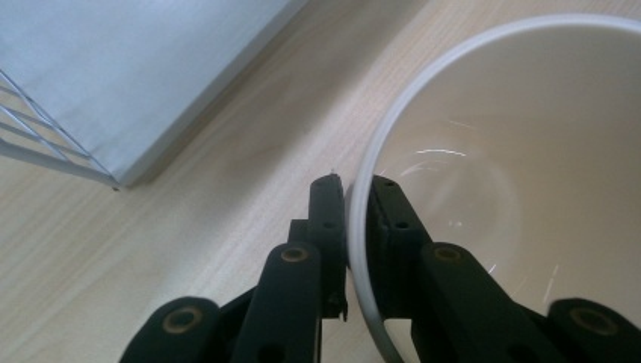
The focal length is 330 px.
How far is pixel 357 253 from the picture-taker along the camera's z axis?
8.2 cm

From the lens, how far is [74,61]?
15.7 cm

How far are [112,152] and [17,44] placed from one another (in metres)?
0.078

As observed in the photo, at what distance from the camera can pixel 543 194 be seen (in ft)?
0.511

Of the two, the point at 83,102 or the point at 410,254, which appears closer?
the point at 410,254

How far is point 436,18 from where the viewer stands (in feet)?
0.568

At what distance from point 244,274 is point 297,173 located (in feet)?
0.174

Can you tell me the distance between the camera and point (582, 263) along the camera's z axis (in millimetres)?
143

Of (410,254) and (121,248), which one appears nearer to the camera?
(410,254)

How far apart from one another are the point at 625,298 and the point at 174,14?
233mm

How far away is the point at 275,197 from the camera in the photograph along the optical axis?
0.516ft

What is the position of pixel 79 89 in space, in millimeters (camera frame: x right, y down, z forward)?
(-114, -43, 154)

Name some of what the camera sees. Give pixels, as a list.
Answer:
- mug (490,152)

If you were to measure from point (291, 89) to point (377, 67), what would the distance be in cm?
4.6

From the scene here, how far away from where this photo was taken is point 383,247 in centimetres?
7.8

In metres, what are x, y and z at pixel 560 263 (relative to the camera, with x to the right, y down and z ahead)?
(0.109, 0.037, 0.148)

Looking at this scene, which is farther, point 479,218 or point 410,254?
point 479,218

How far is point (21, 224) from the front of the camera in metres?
0.158
